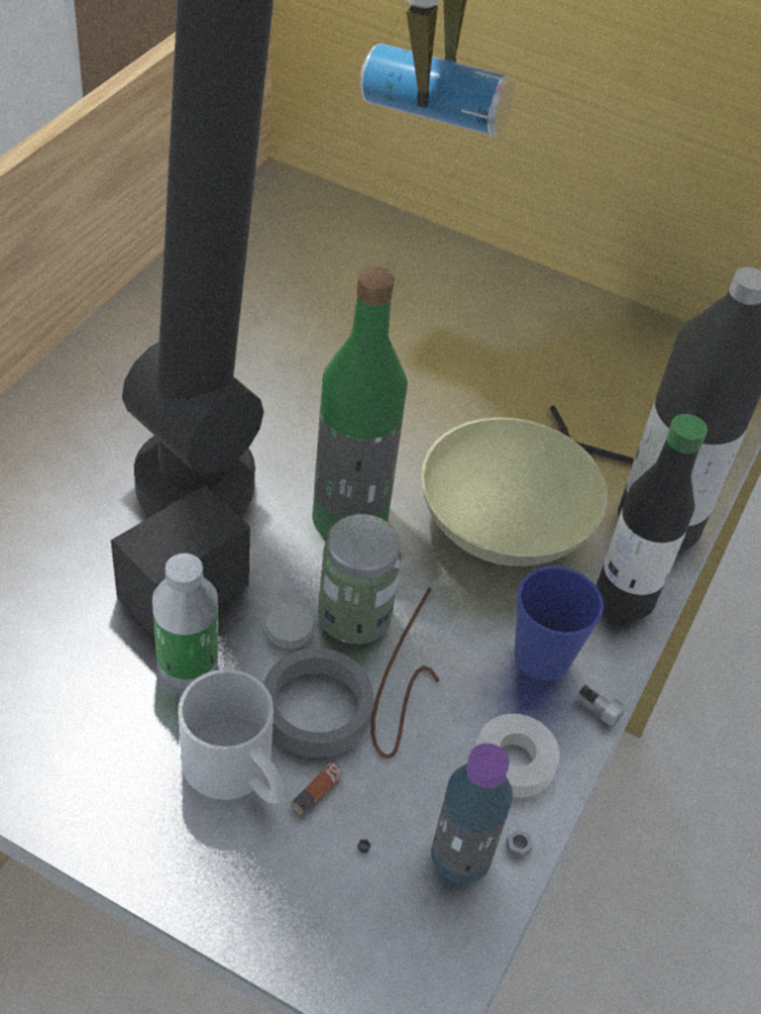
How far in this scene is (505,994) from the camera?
180.6 centimetres

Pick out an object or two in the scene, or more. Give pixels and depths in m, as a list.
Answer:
- bottle (709, 391): 1.130 m
- battery (316, 788): 1.067 m

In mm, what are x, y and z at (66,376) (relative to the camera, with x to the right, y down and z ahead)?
(-335, -139, 1380)

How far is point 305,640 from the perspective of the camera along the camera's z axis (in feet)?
3.858

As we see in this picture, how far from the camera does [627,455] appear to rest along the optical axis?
137.7cm

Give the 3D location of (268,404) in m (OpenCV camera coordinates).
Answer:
(-0.120, -0.109, 1.380)

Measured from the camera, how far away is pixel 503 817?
3.185 feet

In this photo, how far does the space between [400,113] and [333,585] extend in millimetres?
680

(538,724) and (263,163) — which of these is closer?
(538,724)

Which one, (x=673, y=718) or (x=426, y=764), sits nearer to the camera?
(x=426, y=764)

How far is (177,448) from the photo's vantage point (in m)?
1.168

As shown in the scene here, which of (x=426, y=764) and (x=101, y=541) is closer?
(x=426, y=764)

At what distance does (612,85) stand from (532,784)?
758 millimetres

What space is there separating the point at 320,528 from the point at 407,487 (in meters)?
0.111

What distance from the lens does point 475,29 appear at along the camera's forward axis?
1.419 m

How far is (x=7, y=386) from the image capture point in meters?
1.358

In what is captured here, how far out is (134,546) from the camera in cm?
112.7

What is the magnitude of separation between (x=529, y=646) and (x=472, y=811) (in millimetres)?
219
